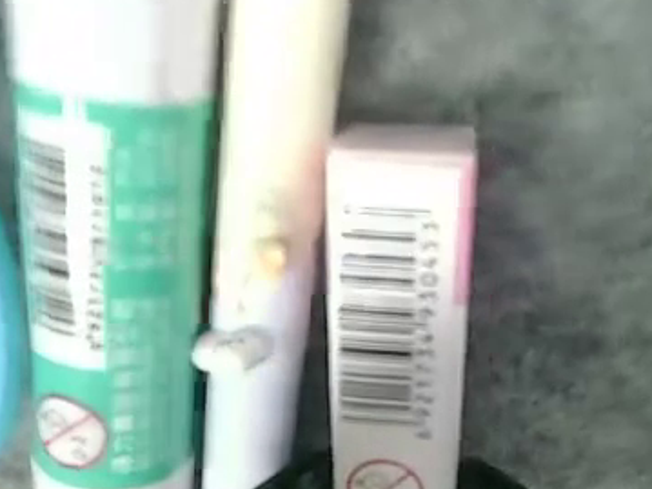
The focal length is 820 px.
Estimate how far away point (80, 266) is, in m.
0.09
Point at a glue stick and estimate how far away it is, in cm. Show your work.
Pixel: (109, 264)
Endpoints: (26, 280), (200, 280)
Size in pixels = 200 - 26 = 174 px
True size: about 1.9 cm
Depth = focal length * true size / size in pixels = 820 * 1.9 / 174 = 9.0 cm
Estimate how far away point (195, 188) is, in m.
0.09
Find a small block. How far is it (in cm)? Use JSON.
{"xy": [402, 317], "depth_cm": 9.3}
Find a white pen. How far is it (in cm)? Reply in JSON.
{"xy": [271, 189], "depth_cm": 9.2}
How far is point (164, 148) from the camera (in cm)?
8.6
